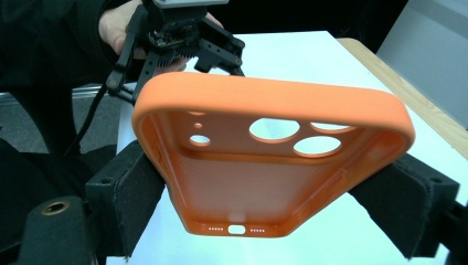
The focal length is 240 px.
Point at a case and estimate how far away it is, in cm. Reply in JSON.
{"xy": [265, 166], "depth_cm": 8.6}
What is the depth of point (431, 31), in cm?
129.5
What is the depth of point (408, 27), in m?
1.400
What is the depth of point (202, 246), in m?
0.250
